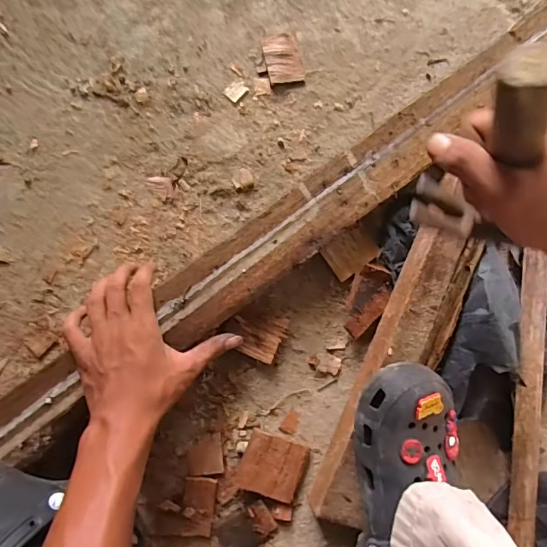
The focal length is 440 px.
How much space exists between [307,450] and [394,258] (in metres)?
0.23

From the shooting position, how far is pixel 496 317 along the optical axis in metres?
0.44

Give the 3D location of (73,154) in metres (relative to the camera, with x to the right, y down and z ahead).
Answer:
(-0.214, -0.127, 0.474)

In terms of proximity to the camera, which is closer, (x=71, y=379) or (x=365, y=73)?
(x=71, y=379)

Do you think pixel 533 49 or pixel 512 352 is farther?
pixel 512 352

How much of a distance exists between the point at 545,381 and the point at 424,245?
0.676ft

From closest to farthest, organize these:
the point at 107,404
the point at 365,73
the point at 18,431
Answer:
the point at 107,404, the point at 18,431, the point at 365,73

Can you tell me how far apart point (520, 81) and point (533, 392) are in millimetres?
389

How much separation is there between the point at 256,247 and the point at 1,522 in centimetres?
31.5

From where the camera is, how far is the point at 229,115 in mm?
488

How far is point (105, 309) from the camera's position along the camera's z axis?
15.93 inches

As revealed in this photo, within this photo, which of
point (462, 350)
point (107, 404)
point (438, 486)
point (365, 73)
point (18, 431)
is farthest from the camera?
point (365, 73)

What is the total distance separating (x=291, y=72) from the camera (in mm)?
495

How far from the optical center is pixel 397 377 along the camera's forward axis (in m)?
0.39

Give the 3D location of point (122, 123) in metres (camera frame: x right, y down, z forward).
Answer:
(-0.163, -0.163, 0.481)

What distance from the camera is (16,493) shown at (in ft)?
1.26

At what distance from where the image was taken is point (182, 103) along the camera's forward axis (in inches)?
19.10

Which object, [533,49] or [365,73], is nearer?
[533,49]

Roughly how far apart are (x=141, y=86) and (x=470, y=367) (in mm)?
454

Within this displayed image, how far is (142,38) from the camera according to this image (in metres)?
0.48

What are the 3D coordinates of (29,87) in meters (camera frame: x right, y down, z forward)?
(-0.261, -0.199, 0.475)

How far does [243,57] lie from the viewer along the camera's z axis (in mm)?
496

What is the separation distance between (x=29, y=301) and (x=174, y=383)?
0.19 metres
